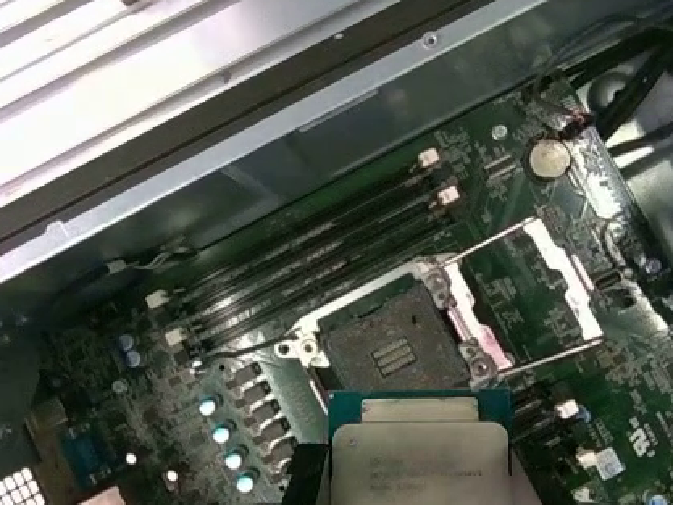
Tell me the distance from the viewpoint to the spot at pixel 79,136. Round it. 36cm
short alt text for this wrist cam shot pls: Gripper holding a CPU near an open motherboard socket
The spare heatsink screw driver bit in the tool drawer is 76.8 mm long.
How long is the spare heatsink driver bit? 76.8 mm
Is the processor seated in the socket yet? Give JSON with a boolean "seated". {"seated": false}
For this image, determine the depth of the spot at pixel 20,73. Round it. 36cm
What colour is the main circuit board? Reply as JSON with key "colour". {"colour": "green"}
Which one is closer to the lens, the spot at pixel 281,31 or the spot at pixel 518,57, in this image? the spot at pixel 518,57
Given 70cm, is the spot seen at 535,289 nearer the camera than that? yep
